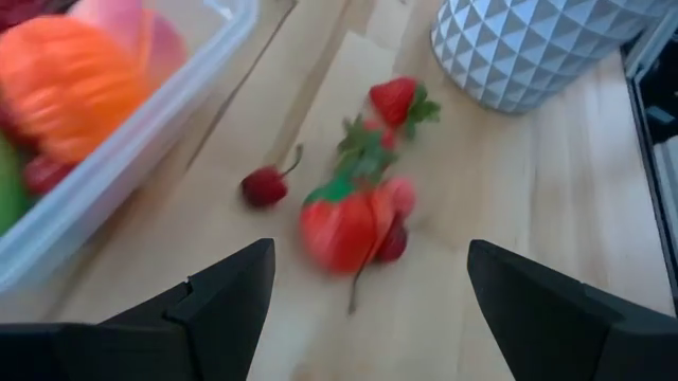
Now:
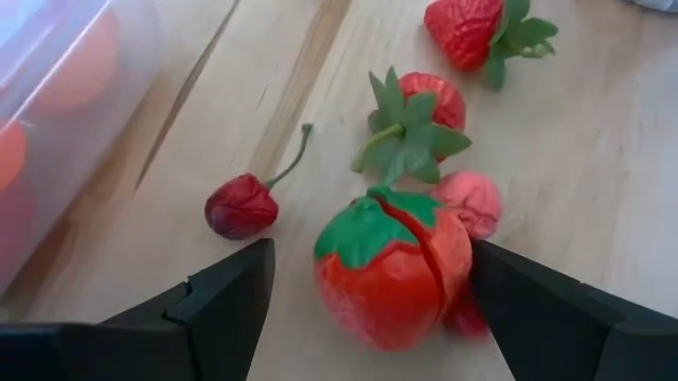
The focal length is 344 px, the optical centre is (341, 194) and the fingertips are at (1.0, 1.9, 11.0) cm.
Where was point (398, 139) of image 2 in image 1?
[358, 156]
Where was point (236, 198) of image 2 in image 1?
[264, 179]
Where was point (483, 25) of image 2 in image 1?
[404, 101]
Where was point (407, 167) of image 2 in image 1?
[366, 170]
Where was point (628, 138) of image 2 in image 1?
[482, 173]
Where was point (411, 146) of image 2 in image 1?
[367, 159]
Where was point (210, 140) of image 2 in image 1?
[237, 146]
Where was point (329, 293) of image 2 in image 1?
[312, 226]
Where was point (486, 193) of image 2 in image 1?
[406, 189]
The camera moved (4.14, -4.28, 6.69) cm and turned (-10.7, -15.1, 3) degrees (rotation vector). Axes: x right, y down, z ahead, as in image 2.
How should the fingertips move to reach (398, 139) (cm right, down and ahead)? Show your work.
In image 1: (358, 156)
Lens distortion: small
With the camera's turn undone = (358, 156) rotated by (10.7, 15.1, -3) degrees = (451, 81)
Shift in y = 81 - 139 = -58 px
Pixels from centre = 81 - 194 = -113 px
Depth = (focal length × move down - pixels from centre × move ahead) / shift = (344 × (-4.28) - (-113) × 6.69) / (-58) = (-1472.32 - (-755.97)) / (-58) = -716.35 / (-58) = 12.4 cm
Right of the camera = (x - centre x) × depth / focal length = (398 - 341) × 12.4 / 344 = 2.1 cm
Down from the camera = (y - centre y) × depth / focal length = (139 - 194) × 12.4 / 344 = -2.0 cm
Offset = (right, down, depth) - fingertips = (2.1, -2.0, 12.4) - (1.0, 1.9, 11.0) = (1.1, -3.9, 1.4) cm
If I closed now, would that point be between the fingertips? no
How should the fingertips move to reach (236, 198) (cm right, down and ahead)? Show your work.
In image 1: (264, 179)
Lens distortion: small
With the camera's turn undone = (264, 179) rotated by (10.7, 15.1, -3) degrees = (353, 116)
Shift in x = 353 - 236 = 117 px
Pixels from centre = 353 - 341 = 12 px
Depth = (focal length × move right - pixels from centre × move ahead) / shift = (344 × 4.14 - 12 × 6.69) / 117 = (1424.16 - 80.28) / 117 = 1343.88 / 117 = 11.5 cm
Right of the camera = (x - centre x) × depth / focal length = (236 - 341) × 11.5 / 344 = -3.5 cm
Down from the camera = (y - centre y) × depth / focal length = (198 - 194) × 11.5 / 344 = 0.1 cm
Offset = (right, down, depth) - fingertips = (-3.5, 0.1, 11.5) - (1.0, 1.9, 11.0) = (-4.5, -1.8, 0.5) cm
If I closed now, would that point be between the fingertips? maybe
